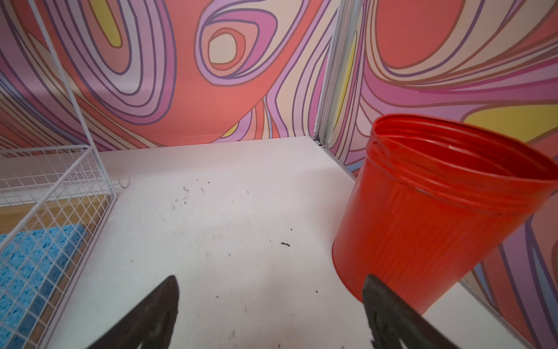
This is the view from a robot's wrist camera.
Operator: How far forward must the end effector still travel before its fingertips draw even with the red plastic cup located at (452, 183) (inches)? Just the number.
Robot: 1.5
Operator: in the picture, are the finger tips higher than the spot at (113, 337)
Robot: yes
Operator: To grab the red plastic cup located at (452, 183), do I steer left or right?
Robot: right
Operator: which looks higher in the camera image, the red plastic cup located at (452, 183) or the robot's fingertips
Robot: the red plastic cup located at (452, 183)
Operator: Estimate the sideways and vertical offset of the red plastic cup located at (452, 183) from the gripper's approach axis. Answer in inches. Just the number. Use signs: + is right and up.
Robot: 4.3, 1.2
